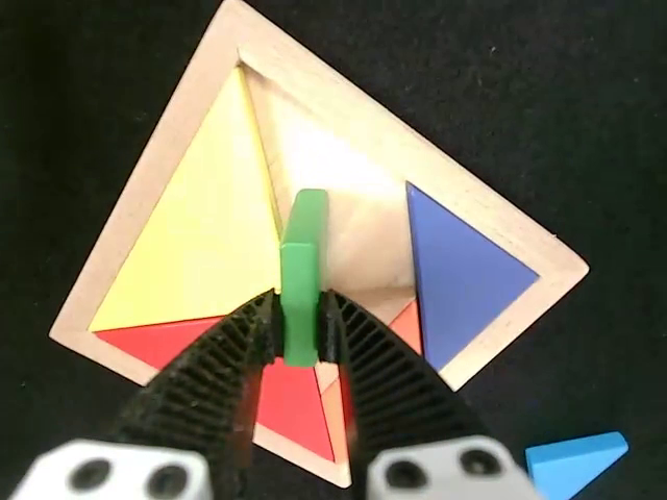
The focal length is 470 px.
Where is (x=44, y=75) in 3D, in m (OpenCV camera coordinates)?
(-0.078, -0.046, 0.130)

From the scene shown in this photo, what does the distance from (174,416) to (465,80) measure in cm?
10.8

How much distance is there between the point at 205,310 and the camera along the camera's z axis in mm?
156

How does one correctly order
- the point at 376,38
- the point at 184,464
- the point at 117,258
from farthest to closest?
the point at 117,258, the point at 376,38, the point at 184,464

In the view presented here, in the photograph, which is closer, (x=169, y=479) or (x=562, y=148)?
(x=169, y=479)

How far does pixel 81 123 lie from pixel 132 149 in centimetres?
1.5

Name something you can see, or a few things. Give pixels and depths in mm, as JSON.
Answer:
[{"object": "dark blue triangle", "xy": [453, 276], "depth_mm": 148}, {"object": "red triangle", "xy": [167, 338], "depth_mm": 161}, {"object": "tray", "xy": [417, 160], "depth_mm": 134}, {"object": "light blue triangle", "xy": [574, 458], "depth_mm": 173}, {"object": "large yellow triangle", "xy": [203, 250], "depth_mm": 148}]

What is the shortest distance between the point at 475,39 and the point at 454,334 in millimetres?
90

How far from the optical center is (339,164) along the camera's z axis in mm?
136

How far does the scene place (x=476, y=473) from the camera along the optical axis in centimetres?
7.6

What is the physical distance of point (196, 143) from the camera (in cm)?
13.3

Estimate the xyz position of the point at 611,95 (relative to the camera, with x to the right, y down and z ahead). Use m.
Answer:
(0.076, -0.040, 0.128)

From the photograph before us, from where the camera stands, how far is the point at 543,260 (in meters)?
0.14

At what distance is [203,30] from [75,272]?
3.51 inches

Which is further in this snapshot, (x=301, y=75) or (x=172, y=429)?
(x=301, y=75)

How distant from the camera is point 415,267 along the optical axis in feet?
0.49

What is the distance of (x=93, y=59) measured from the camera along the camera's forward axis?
0.13 meters

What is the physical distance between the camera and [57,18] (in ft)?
0.41
